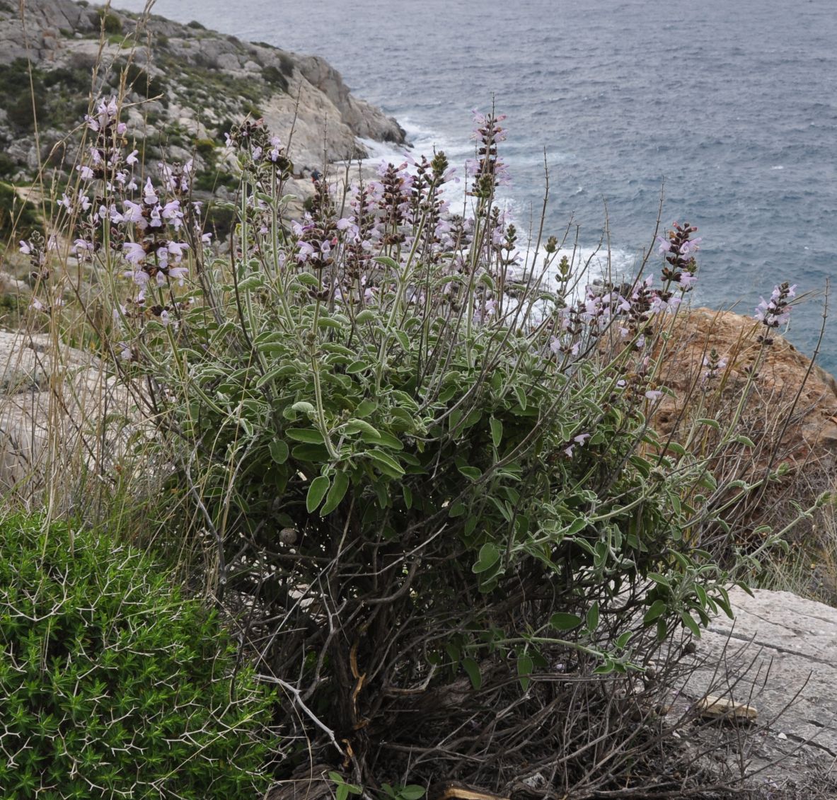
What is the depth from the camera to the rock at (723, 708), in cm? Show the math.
Edges: (697, 705), (757, 714)
Real span parallel to the image plane: about 21.8 cm
Apparent span = sqrt((757 - 697)^2 + (714 - 705)^2) = 61 px
Focal length: about 840 px
Distance from the camera = focal length * real span / apparent span = 840 * 21.8 / 61 = 300.2 cm
